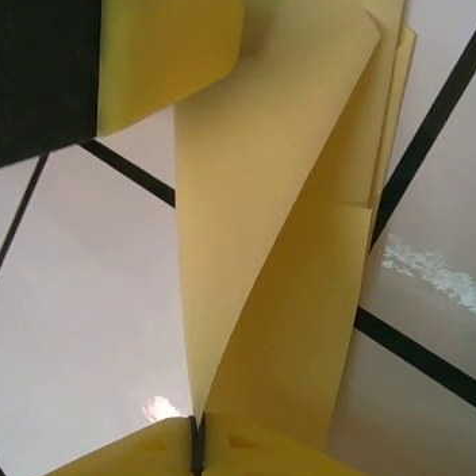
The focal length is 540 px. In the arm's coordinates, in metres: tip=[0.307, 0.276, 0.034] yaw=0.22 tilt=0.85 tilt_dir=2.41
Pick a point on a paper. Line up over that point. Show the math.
Paper: pixel (296, 260)
Going straight down, the gripper lands at: (259, 431)
Error right in the picture ≈ 0.011 m
Error up in the picture ≈ 0.034 m
Picture right, in the arm's axes = (cos(yaw), sin(yaw)) = (cos(0.22), sin(0.22)) = (0.976, 0.218)
Picture up, in the arm's axes = (-sin(yaw), cos(yaw)) = (-0.218, 0.976)
Move = error right × picture right + error up × picture up = 0.011 × (0.976, 0.218) + 0.034 × (-0.218, 0.976) = (0.003, 0.036) m
Target = tip + move = (0.307, 0.276) + (0.003, 0.036) = (0.310, 0.312) m
Distance to move = √(0.003² + 0.036²) = 0.036 m
Lined up already (within 0.02 m)? 0.036 ≥ 0.02, so no
